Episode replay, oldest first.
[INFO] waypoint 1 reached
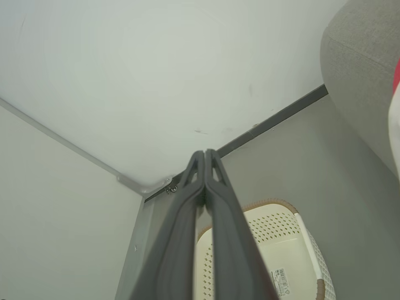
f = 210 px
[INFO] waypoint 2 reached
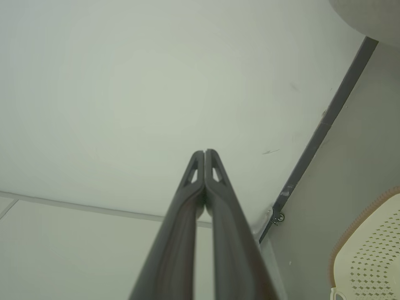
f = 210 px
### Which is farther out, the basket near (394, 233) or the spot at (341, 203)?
the spot at (341, 203)

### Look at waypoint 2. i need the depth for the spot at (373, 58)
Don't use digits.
twenty-five inches

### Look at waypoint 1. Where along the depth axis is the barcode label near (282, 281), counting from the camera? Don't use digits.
nineteen inches

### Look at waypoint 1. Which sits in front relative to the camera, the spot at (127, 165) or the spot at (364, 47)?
the spot at (364, 47)

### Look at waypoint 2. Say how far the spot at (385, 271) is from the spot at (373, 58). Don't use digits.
twenty-four inches

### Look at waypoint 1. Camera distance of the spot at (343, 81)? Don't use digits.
fifteen inches

